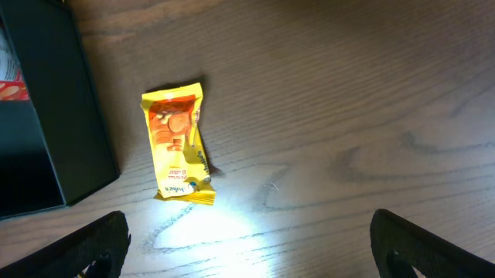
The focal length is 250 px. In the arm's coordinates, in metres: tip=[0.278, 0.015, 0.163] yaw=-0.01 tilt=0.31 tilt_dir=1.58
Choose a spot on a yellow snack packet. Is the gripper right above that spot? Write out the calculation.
Yellow snack packet: pixel (178, 143)
Going straight down, the gripper lands at: (247, 151)
Gap right in the image ≈ -0.065 m
Gap up in the image ≈ 0.013 m
Image right, in the arm's axes = (cos(yaw), sin(yaw)) = (cos(-0.01), sin(-0.01)) = (1.000, -0.010)
Image up, in the arm's axes = (-sin(yaw), cos(yaw)) = (0.010, 1.000)
Move = gap right × image right + gap up × image up = -0.065 × (1.000, -0.010) + 0.013 × (0.010, 1.000) = (-0.065, 0.014) m
New position = tip + move = (0.278, 0.015) + (-0.065, 0.014) = (0.213, 0.029) m
Distance to move = √((-0.065)² + 0.014²) = 0.066 m
Lined up (within 0.02 m)? 0.066 ≥ 0.02, so no
